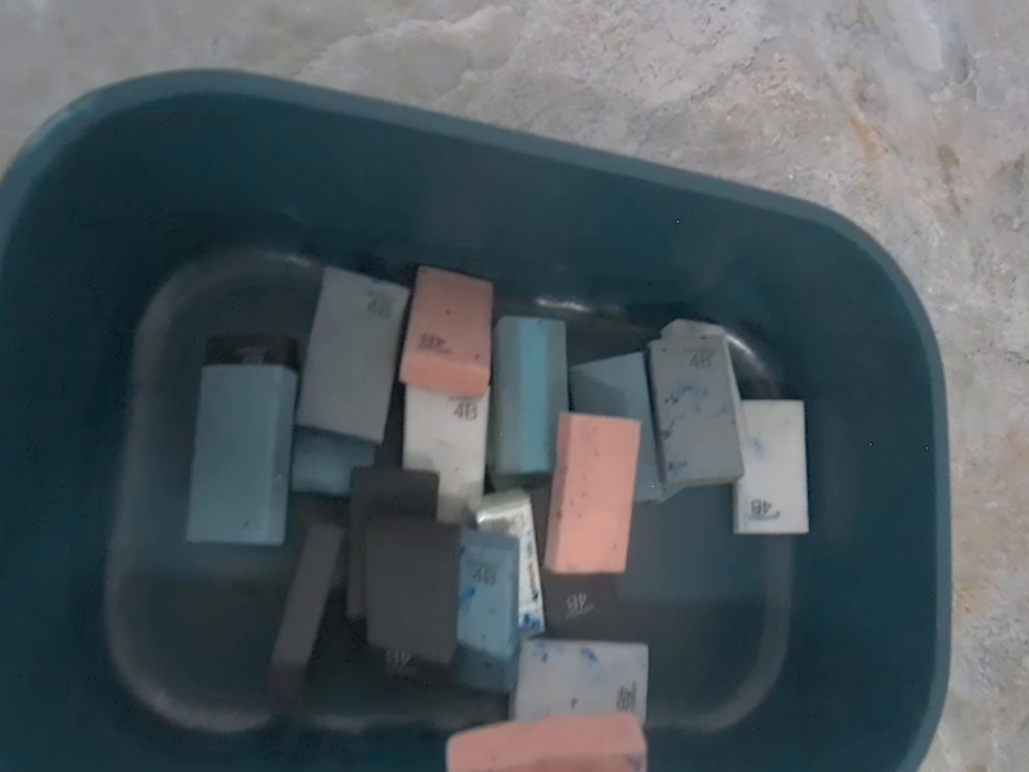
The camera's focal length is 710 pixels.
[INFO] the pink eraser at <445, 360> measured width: 2.4 centimeters.
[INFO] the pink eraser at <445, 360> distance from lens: 19.8 centimeters.
